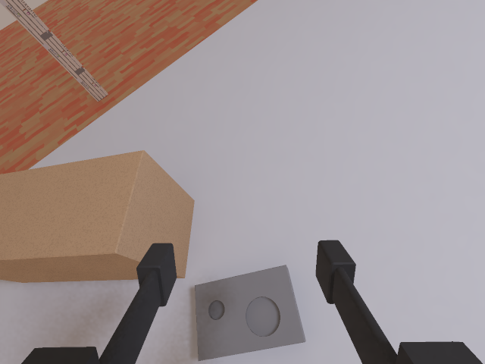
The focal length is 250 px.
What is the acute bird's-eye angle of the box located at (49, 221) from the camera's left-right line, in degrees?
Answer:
1 degree
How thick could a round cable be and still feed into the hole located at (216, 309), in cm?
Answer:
1.5 centimetres
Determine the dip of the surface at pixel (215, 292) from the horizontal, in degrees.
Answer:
0 degrees
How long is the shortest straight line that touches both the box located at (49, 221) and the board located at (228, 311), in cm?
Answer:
2.0 centimetres
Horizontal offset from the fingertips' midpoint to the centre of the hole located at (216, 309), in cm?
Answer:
5.7 centimetres
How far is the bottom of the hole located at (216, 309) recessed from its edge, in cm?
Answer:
0.5 centimetres
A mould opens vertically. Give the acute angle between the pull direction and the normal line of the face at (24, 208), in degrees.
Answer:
0 degrees
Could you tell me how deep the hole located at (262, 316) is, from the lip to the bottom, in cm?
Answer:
0.3 centimetres
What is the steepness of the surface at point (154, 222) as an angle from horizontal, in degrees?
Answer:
90 degrees
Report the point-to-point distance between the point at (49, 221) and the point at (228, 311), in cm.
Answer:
15.9 centimetres
